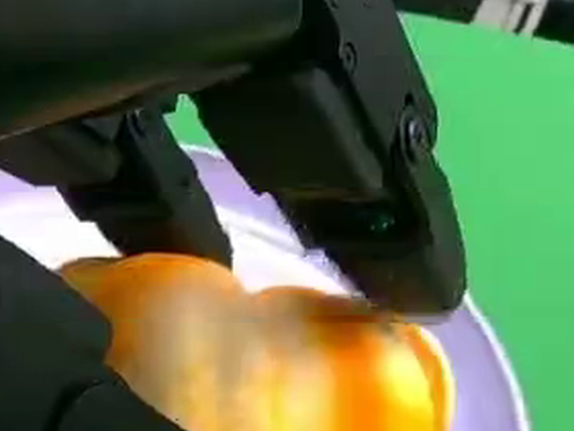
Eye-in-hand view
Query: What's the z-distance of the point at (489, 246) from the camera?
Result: I'd estimate 32.0 centimetres.
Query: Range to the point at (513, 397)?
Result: It's 21.1 centimetres away.
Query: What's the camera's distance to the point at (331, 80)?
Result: Roughly 11.8 centimetres from the viewpoint.
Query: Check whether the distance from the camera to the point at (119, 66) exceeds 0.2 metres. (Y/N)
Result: N
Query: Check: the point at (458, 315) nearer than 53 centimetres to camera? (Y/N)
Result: Y
